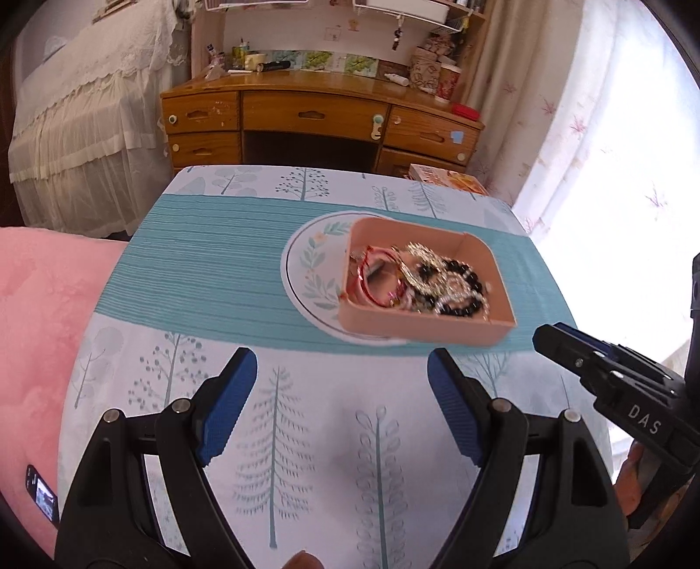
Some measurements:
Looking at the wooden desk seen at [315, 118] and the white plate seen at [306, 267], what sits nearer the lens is the white plate.
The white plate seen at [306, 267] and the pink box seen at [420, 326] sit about 0.137 m from each other.
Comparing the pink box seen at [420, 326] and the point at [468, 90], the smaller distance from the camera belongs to the pink box seen at [420, 326].
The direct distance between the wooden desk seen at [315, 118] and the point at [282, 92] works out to 0.145 m.
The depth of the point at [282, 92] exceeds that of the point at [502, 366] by 0.460 m.
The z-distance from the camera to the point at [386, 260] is 0.283 m.
